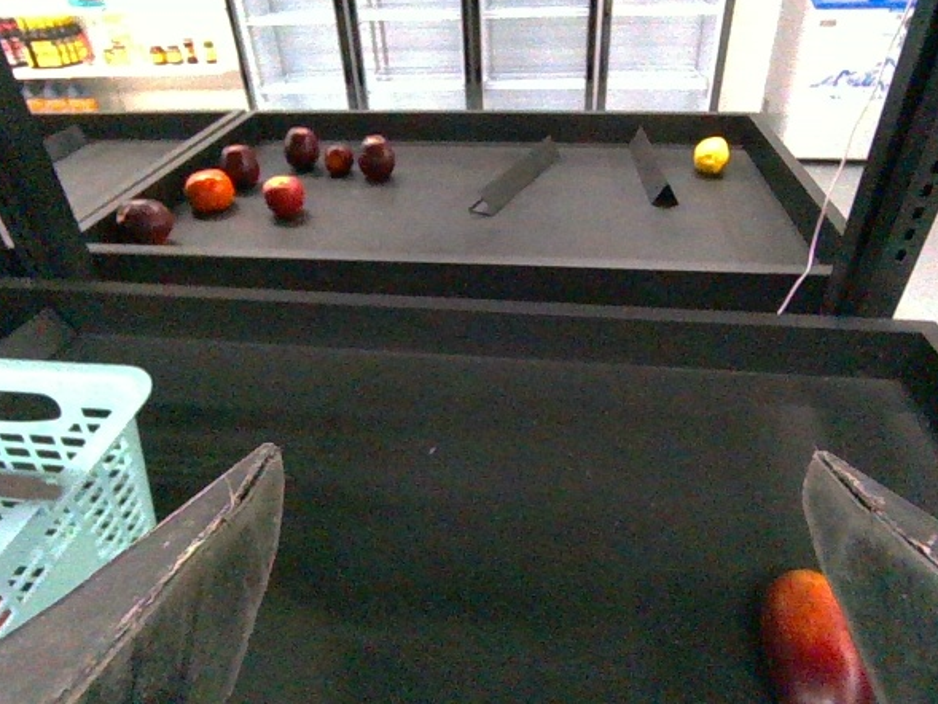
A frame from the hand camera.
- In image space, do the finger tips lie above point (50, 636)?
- yes
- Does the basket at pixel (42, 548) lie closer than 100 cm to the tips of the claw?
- yes
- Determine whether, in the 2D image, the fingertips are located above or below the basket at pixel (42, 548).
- above
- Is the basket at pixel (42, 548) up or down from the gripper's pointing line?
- down
